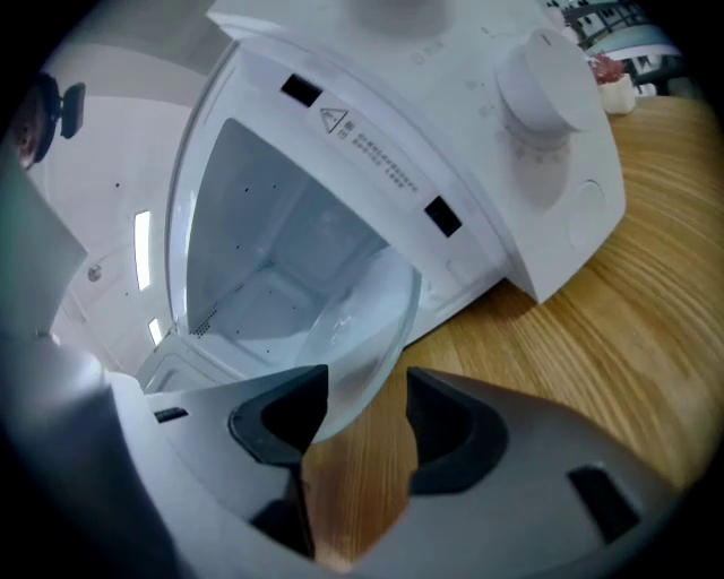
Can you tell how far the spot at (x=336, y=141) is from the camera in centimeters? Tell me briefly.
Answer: 7 cm from the camera.
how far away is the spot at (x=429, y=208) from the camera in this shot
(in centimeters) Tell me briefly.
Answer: The camera is 8 cm from the spot at (x=429, y=208).
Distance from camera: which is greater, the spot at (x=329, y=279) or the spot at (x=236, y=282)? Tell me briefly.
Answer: The spot at (x=329, y=279) is the more distant one.
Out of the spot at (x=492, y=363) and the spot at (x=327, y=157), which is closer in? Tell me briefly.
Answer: The spot at (x=327, y=157), I think.
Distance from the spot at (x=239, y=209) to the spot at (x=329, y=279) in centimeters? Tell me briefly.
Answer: I get 25 cm.
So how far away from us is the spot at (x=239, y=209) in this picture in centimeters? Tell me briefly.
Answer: Estimated at 18 cm.
